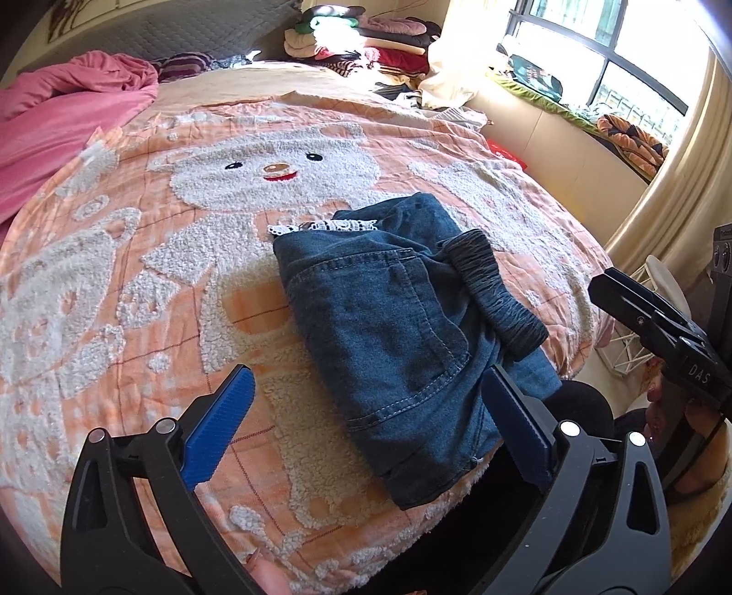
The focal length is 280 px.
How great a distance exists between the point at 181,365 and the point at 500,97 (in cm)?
205.1

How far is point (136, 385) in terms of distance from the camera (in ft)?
0.46

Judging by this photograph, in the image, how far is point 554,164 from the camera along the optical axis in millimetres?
1282

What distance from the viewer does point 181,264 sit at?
0.695 feet

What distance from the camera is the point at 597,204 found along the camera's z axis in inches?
44.61

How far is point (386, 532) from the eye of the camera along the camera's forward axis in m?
0.14

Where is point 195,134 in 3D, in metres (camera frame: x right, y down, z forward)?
(-0.296, -0.276, 0.371)

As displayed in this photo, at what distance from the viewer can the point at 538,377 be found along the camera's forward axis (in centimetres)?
18.9

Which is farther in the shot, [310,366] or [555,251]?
[555,251]

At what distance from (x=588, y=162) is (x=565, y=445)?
1776 mm

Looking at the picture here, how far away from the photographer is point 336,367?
0.481 ft

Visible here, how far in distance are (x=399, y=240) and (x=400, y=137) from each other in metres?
0.38

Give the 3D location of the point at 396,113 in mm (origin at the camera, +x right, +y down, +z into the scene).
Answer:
(72, -404, 542)

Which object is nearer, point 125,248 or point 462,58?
point 125,248

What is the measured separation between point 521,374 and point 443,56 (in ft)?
6.56

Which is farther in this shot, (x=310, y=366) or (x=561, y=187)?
(x=561, y=187)

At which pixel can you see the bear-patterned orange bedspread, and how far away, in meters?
(137, 274), 0.194 meters

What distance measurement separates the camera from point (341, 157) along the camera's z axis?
38.7 centimetres
